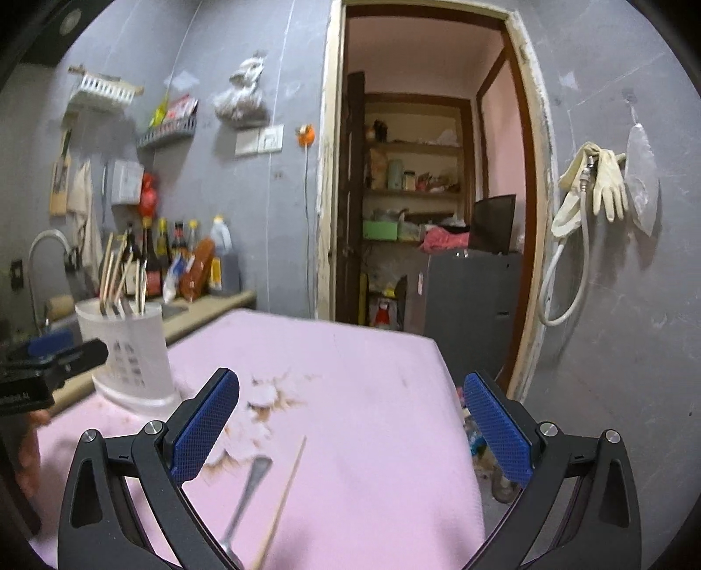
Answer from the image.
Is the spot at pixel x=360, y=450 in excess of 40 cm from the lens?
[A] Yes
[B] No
[B]
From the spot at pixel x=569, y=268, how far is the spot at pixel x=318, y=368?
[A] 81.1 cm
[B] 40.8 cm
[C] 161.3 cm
[A]
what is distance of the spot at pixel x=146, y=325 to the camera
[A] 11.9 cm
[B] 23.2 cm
[B]
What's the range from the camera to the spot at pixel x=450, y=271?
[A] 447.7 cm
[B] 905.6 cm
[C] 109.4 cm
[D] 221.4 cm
[C]
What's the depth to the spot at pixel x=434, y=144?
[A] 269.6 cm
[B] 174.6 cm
[B]
